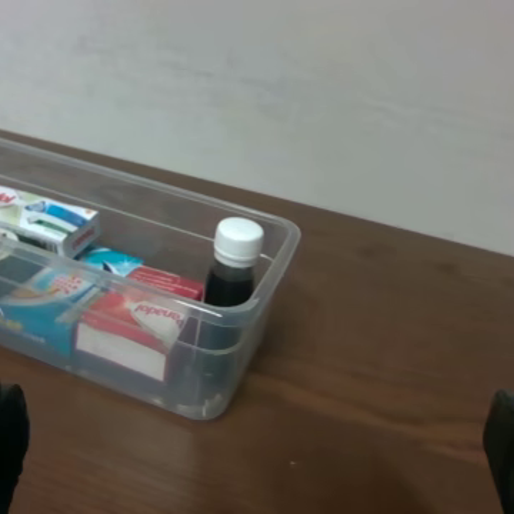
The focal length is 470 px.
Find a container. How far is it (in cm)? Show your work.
Position in the image: (156, 216)
Edges: (3, 345), (72, 159)
Apparent span = √((72 − 3)² + (345 − 159)²) = 198 px
Real span ≈ 16.0 cm
Distance from the camera = focal length × real span / apparent span = 470 × 16.0 / 198 = 38.0 cm
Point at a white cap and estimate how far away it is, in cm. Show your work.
Position in the image: (239, 233)
Edges: (234, 266), (242, 219)
Apparent span = √((242 − 234)² + (266 − 219)²) = 48 px
Real span ≈ 3.1 cm
Distance from the camera = focal length × real span / apparent span = 470 × 3.1 / 48 = 30.4 cm
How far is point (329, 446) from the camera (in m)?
0.297
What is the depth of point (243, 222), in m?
0.293
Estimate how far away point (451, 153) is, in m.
0.540
